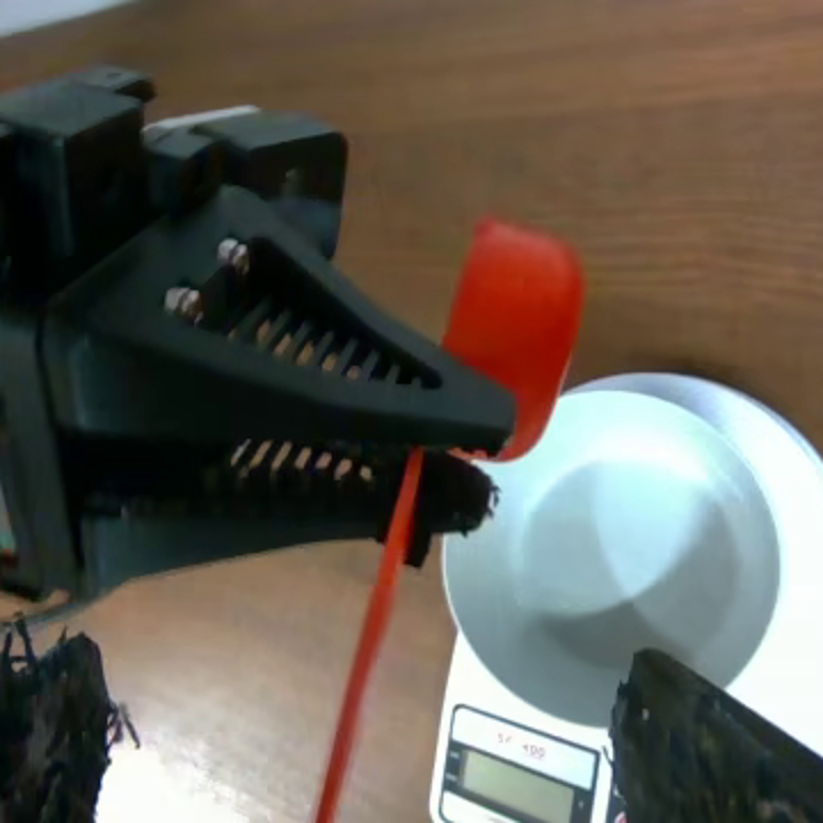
The white scale at pixel (522, 766) is located 27 centimeters from the end effector's fingertips.
